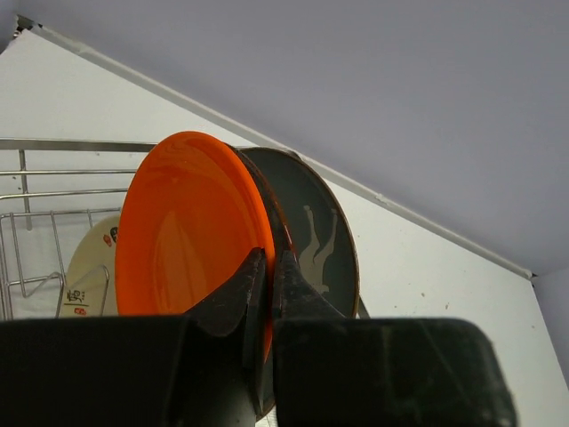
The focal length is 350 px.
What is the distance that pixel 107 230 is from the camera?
0.286 m

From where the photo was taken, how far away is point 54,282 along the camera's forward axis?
12.43 inches

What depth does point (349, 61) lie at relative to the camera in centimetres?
46.4

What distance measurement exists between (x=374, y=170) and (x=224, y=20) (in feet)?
1.151

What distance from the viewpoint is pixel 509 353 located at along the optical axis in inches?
26.02

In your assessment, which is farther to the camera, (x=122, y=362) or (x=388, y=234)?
(x=388, y=234)

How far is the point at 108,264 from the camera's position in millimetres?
282

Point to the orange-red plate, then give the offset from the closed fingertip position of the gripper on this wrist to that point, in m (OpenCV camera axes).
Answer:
(182, 231), offset (-0.056, -0.008, 0.058)

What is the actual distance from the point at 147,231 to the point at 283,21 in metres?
0.334

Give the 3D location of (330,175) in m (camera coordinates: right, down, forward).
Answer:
(0.077, -0.077, 0.624)

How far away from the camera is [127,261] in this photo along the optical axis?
22.7 cm

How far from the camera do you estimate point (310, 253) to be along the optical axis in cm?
26.9

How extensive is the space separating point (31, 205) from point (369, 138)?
0.468 metres

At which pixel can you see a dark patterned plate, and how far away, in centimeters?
(320,233), 26.2 centimeters

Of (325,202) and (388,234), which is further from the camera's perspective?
(388,234)

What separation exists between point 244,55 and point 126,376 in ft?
1.636

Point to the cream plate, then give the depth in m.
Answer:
[87, 271], 0.286 m

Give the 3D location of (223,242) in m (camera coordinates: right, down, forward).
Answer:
(-0.033, 0.012, 0.180)

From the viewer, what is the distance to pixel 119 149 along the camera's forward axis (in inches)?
11.78

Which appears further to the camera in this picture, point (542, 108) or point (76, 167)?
point (542, 108)
